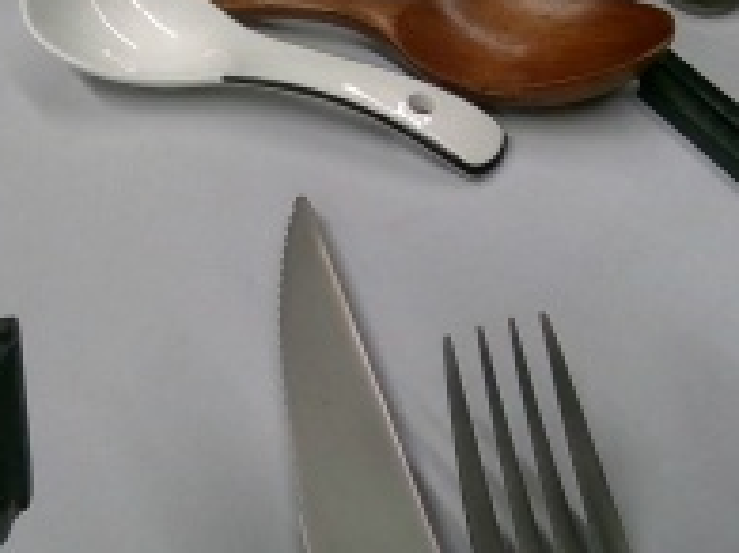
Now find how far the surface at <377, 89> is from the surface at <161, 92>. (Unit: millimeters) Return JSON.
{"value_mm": 64}
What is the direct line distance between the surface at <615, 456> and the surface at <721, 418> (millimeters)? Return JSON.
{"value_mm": 20}
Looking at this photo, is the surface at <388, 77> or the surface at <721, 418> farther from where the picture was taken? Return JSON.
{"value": "surface at <388, 77>"}
